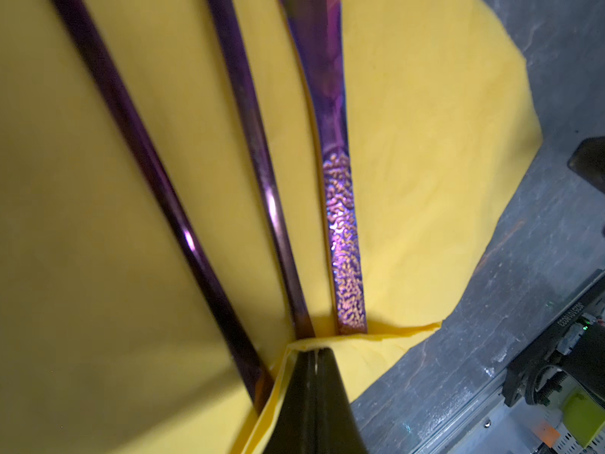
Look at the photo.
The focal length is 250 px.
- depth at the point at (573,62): 11.2 centimetres.
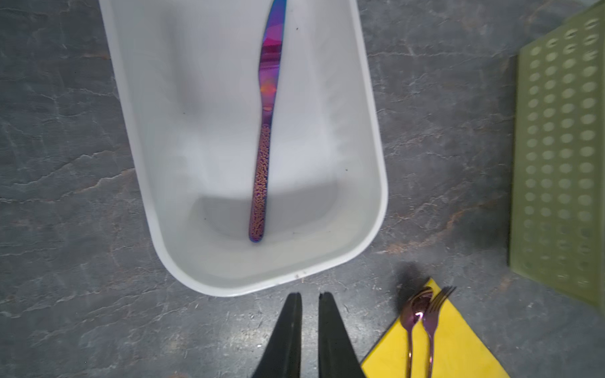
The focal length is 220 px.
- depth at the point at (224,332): 21.7 centimetres.
